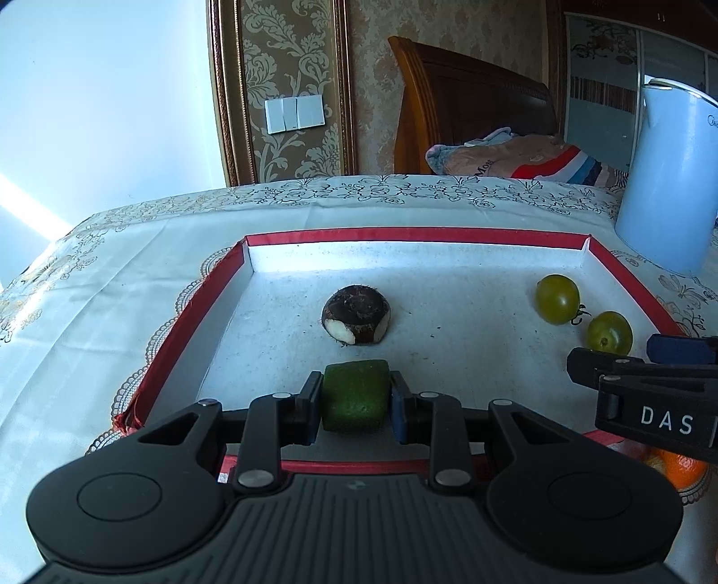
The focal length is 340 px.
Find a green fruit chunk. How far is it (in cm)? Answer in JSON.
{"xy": [356, 395], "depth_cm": 13.2}
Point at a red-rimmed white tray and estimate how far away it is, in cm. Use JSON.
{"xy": [412, 235], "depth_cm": 26.6}
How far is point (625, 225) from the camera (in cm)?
32.5
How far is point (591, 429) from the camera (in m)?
0.139
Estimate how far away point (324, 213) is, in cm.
38.5
